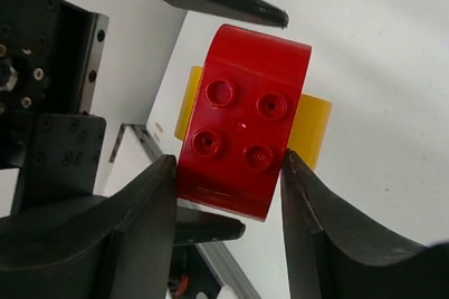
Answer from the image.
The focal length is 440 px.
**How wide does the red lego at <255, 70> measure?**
3.0 cm.

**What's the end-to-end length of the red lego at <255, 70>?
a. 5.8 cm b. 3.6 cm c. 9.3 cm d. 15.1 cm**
a. 5.8 cm

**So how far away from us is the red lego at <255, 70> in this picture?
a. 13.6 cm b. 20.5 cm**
a. 13.6 cm

